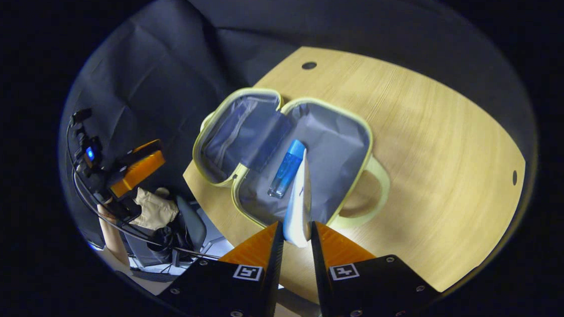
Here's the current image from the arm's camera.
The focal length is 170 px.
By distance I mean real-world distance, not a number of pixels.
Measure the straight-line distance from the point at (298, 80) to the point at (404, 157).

40.1 cm.

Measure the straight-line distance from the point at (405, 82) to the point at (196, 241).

119.5 cm.

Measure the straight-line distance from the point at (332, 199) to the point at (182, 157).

113.5 cm.

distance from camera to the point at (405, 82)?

29.8 cm.

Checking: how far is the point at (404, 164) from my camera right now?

25.9 cm.

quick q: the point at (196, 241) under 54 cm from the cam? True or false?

False.

